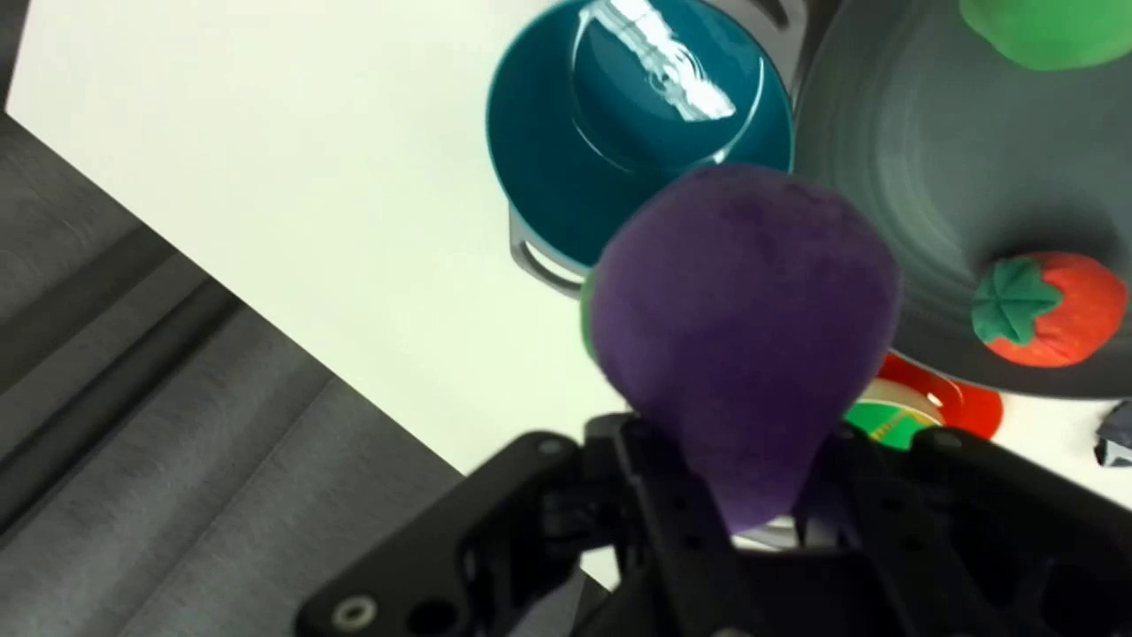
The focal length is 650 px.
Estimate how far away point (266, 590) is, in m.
0.89
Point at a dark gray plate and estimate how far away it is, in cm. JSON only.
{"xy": [973, 147], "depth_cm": 27.7}
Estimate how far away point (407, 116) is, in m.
0.35
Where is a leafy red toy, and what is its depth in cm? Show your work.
Location: (1051, 297)
Endpoints: (1049, 252), (1049, 366)
Size in the image = 366 − 252 = 114 px
Physical size ≈ 5.0 cm
Distance = focal length × physical size ÷ size in the image = 650 × 5.0 ÷ 114 = 28.5 cm
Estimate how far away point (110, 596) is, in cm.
76.2
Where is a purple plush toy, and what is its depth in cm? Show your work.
Location: (745, 286)
Endpoints: (644, 417), (872, 229)
Size in the image = √((872 − 644)² + (417 − 229)²) = 296 px
Physical size ≈ 5.6 cm
Distance = focal length × physical size ÷ size in the image = 650 × 5.6 ÷ 296 = 12.3 cm
